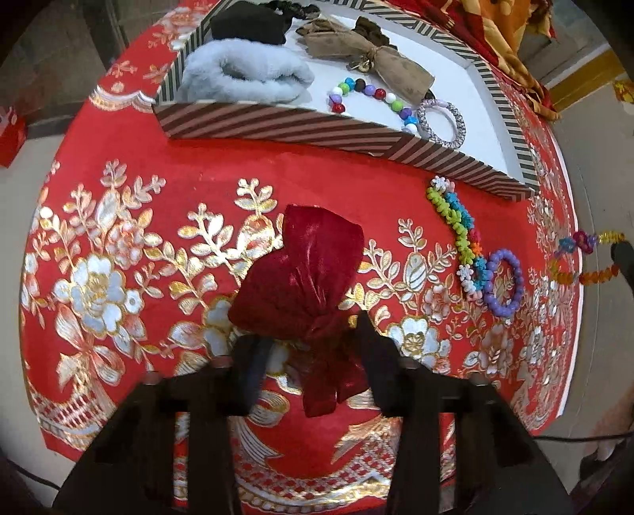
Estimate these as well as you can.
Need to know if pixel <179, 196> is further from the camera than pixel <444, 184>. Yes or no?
No.

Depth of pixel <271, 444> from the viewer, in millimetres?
116 mm.

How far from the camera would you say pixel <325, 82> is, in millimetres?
155 mm.

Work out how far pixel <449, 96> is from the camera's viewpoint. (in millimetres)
192 mm.

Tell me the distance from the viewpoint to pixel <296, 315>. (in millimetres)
102 mm.

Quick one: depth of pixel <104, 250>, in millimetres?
108 mm.

